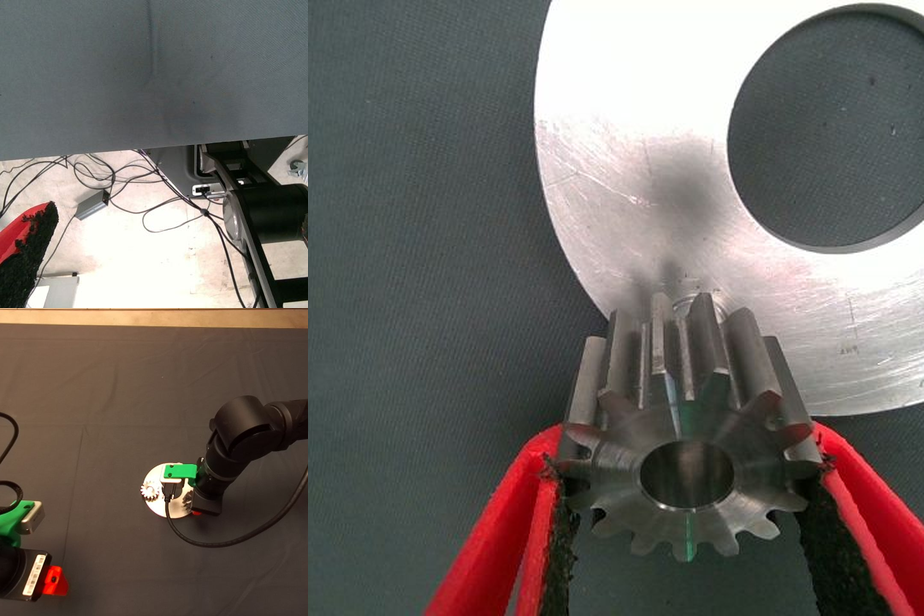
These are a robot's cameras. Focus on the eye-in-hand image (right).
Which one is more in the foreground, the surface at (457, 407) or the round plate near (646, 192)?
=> That would be the round plate near (646, 192).
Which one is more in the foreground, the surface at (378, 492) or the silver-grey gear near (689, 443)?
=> That would be the silver-grey gear near (689, 443).
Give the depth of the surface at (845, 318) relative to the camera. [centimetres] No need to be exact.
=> 11 centimetres from the camera.
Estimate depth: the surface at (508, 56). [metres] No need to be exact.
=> 0.11 metres from the camera.
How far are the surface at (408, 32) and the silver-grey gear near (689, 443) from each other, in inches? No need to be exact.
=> approx 4 inches
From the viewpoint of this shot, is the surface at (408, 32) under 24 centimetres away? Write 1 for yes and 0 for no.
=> 1
